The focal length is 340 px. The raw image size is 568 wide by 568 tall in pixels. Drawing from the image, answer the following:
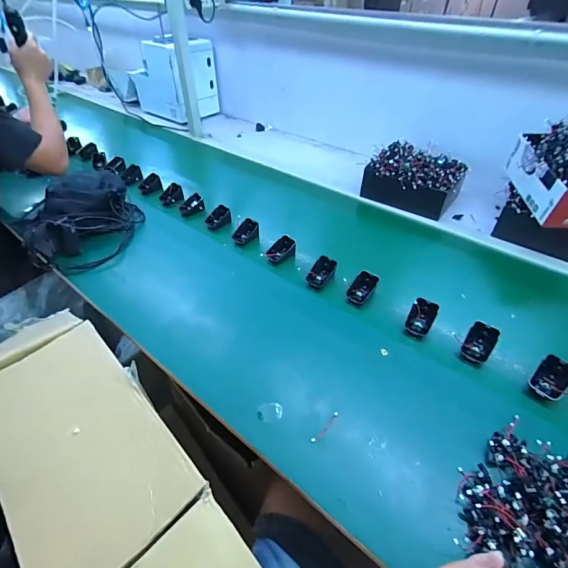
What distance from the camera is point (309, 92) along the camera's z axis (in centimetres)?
138.0

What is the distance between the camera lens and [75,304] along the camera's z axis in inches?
37.45

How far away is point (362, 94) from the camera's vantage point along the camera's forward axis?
129.3 centimetres

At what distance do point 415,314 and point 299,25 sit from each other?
1.216m

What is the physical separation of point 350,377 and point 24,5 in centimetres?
202.6

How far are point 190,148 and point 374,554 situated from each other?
149.1 centimetres

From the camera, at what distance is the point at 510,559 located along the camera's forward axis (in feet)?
1.260

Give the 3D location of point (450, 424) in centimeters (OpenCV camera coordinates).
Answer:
(25.1, 21.3, 52.1)

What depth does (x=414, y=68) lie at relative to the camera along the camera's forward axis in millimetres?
1127

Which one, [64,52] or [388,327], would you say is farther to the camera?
[64,52]

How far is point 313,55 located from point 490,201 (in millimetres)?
872

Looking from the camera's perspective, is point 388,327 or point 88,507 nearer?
point 88,507

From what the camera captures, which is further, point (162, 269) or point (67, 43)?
point (67, 43)

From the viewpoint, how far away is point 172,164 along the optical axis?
5.313ft

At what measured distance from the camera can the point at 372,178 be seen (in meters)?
0.958

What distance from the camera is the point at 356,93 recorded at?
51.44 inches

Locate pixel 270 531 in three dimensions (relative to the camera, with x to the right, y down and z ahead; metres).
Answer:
(-0.021, 0.373, 0.519)

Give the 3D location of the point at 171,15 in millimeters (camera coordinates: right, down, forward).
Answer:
(-367, -877, 1126)

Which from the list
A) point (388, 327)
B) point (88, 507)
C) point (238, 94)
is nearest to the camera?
point (88, 507)

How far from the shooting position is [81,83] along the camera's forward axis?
1945 mm

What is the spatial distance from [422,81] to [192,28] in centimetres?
91.7

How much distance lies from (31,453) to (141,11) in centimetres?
169.0

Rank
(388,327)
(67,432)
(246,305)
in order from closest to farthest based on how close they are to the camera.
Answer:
(67,432) → (388,327) → (246,305)
